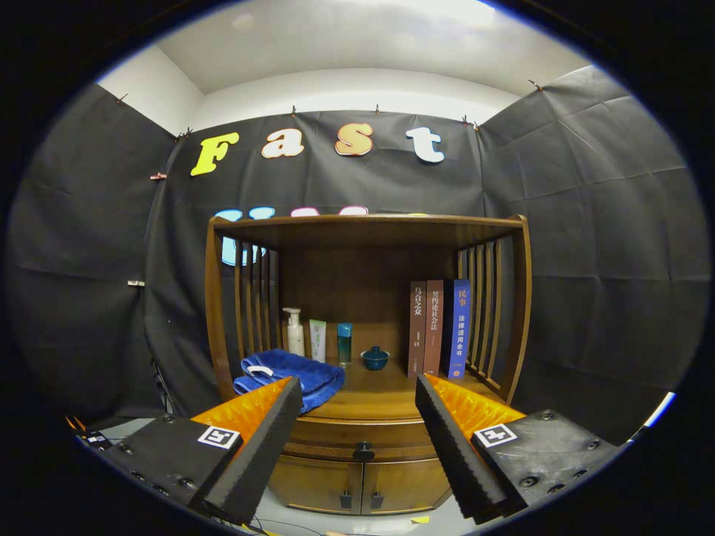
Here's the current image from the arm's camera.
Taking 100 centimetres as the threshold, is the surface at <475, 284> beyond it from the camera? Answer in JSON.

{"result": false}

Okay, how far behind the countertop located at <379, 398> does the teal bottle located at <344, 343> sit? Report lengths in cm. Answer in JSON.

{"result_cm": 18.5}

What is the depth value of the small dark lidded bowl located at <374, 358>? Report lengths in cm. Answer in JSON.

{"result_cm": 55.2}

